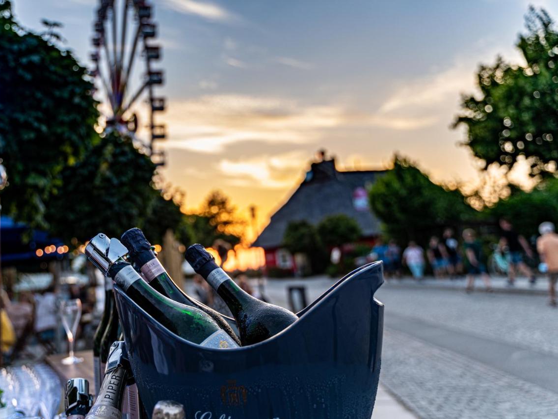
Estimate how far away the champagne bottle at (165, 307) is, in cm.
66.0
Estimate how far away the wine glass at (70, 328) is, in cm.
259.8
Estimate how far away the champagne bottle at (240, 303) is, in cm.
74.9
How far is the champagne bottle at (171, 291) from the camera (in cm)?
74.7
